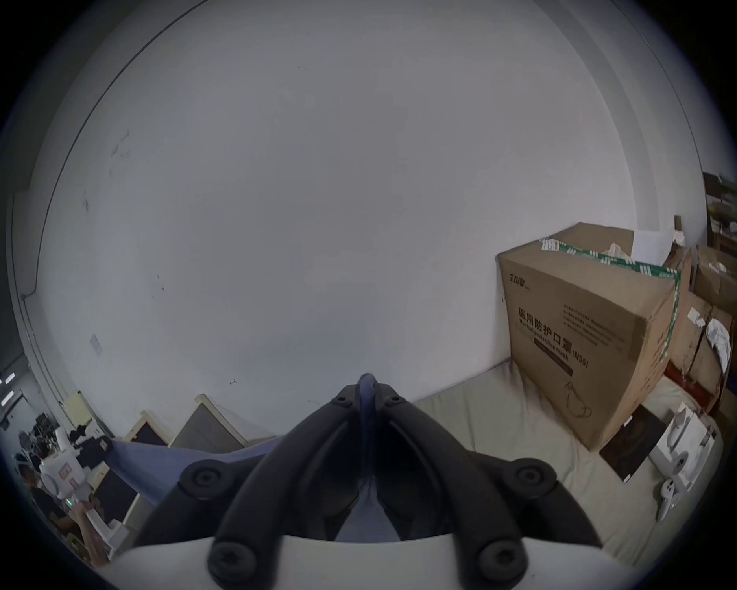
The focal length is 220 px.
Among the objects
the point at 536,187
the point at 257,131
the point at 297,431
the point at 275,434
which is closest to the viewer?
the point at 297,431

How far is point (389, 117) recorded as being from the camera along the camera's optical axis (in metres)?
0.583

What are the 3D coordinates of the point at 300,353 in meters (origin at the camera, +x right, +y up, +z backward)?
(-0.272, -0.235, -0.848)

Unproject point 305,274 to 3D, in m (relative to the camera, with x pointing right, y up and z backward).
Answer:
(-0.217, 0.070, -0.753)

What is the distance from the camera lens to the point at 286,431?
3.251 feet

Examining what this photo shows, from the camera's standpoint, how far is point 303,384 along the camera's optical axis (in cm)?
89.6

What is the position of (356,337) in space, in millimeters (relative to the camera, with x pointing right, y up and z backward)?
(-46, -159, -834)

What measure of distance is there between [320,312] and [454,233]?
556 mm

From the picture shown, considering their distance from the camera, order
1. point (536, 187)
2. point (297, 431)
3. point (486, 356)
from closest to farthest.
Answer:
point (297, 431) < point (536, 187) < point (486, 356)

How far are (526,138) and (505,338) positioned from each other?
859 mm

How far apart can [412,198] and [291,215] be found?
0.404m

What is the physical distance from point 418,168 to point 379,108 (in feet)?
0.825

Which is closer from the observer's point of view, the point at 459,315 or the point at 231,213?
the point at 231,213

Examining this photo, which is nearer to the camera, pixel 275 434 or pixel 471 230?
pixel 471 230

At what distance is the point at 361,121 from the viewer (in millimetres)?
587

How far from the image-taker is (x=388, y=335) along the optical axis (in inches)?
32.98

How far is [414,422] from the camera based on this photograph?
0.073 m

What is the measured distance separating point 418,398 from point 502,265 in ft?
2.214

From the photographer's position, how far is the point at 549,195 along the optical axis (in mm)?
663

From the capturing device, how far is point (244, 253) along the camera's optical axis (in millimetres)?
716

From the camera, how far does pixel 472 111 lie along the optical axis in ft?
1.855

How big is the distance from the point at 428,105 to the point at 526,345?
0.958 m

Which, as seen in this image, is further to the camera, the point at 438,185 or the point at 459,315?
the point at 459,315
